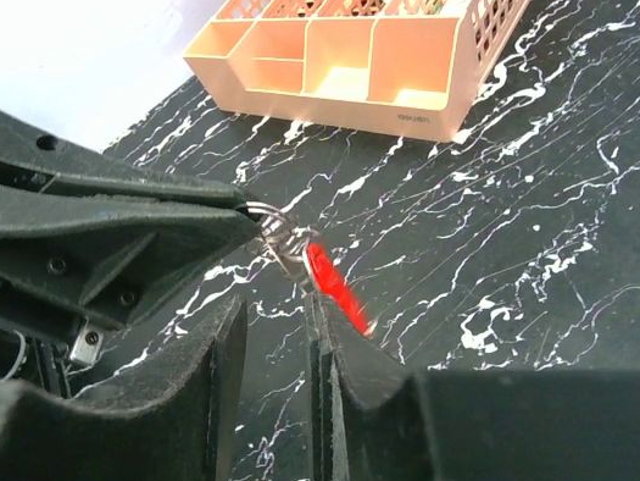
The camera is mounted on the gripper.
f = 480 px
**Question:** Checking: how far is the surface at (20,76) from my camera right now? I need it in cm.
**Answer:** 61.5

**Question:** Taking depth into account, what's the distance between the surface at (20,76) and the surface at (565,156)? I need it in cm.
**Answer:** 65.1

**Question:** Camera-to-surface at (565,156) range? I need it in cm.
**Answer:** 39.7

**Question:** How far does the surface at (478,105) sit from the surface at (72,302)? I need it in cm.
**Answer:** 40.6

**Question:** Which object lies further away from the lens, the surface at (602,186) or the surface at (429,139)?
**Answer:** surface at (429,139)

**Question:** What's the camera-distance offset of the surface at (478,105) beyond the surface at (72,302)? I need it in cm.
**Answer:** 28.6

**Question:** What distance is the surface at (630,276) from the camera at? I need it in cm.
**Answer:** 32.7

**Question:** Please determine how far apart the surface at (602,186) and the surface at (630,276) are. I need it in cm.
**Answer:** 7.9

